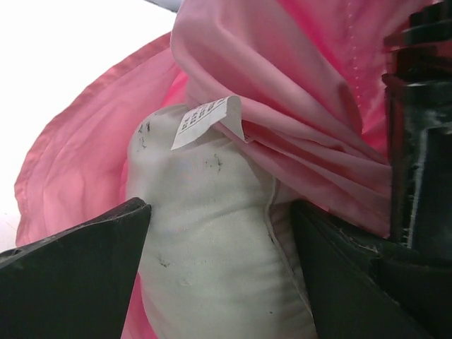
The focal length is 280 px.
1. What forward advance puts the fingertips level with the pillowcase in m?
Roughly 0.015 m
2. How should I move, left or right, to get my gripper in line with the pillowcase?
Right
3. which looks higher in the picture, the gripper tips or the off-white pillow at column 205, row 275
The gripper tips
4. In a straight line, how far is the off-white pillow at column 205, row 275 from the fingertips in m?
Roughly 0.041 m
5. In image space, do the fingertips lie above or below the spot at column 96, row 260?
Above
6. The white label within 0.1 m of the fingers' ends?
Yes
